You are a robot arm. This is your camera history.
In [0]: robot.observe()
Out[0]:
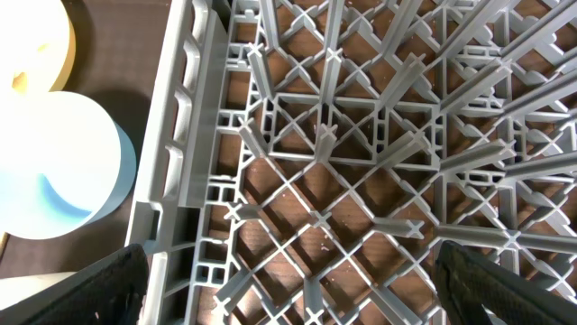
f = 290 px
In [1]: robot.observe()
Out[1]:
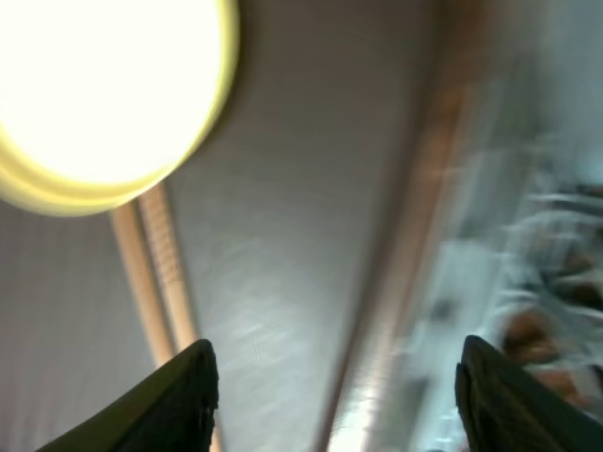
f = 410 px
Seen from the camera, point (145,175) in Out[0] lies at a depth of 6.7 inches.
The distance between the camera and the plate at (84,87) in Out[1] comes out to 10.4 inches.
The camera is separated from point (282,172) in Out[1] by 9.9 inches.
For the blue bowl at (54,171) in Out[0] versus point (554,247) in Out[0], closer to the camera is point (554,247) in Out[0].
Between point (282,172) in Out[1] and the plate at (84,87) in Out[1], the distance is 5.4 inches.
